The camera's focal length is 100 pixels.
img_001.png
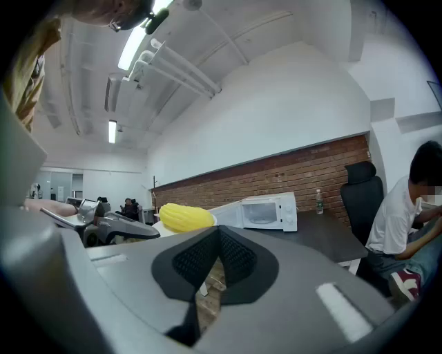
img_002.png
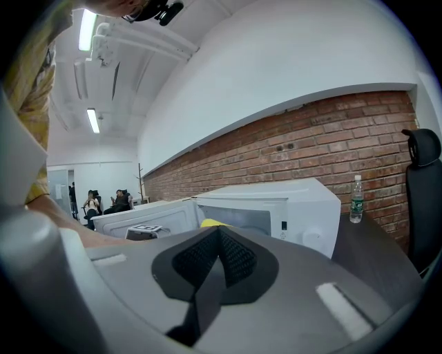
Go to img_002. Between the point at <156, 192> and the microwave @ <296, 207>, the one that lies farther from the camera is the point at <156, 192>.
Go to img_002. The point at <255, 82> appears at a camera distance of 0.53 m.
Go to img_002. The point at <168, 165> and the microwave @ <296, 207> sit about 1.86 m from each other.
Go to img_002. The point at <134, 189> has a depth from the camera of 3.29 m.
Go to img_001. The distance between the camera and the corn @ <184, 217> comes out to 0.20 m.
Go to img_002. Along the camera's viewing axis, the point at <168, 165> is 1.68 m out.
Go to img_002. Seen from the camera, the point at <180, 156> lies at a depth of 1.40 m.
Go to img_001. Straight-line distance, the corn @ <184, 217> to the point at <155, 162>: 3.60 m.
